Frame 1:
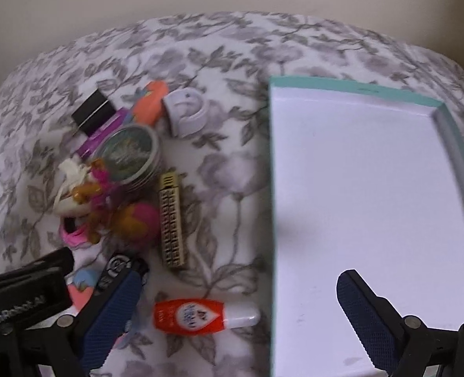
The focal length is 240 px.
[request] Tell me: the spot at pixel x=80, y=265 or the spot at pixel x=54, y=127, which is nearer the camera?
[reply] the spot at pixel x=80, y=265
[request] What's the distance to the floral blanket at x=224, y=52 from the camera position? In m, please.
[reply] 0.301 m
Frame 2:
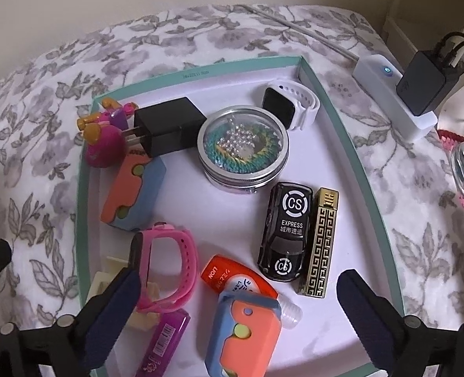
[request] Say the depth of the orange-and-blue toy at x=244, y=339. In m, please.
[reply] 0.123 m
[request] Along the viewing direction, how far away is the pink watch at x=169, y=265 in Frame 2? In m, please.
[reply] 0.177 m
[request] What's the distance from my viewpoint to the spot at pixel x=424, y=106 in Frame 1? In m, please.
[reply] 0.218 m
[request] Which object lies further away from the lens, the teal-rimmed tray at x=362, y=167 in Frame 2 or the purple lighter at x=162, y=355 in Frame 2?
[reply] the teal-rimmed tray
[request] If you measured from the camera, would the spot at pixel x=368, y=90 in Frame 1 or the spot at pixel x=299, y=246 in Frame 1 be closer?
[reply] the spot at pixel x=299, y=246 in Frame 1
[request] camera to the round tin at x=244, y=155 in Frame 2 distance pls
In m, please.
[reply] 0.177 m
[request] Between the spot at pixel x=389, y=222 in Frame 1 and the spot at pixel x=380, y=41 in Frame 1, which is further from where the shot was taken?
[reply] the spot at pixel x=380, y=41 in Frame 1
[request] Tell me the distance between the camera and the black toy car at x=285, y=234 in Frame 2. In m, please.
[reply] 0.154 m
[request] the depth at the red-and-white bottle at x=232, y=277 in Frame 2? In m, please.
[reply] 0.151 m
